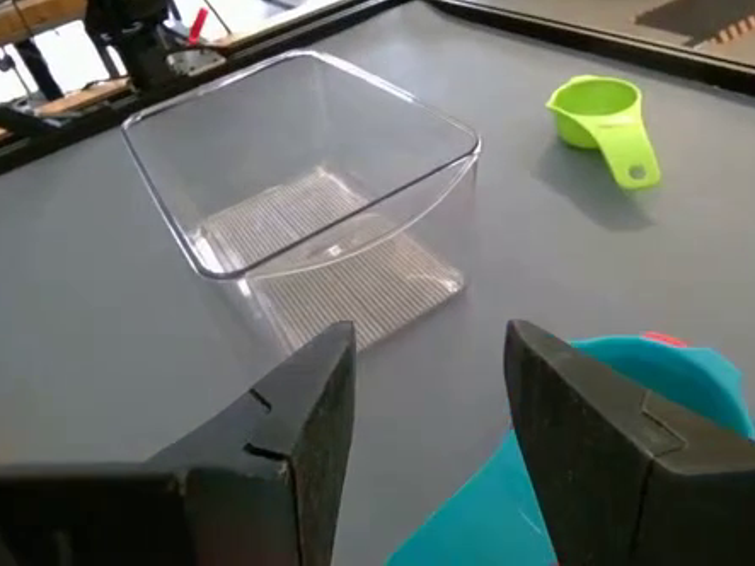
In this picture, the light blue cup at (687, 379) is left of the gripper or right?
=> Right.
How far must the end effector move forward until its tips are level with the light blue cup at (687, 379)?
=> Approximately 8.8 cm.
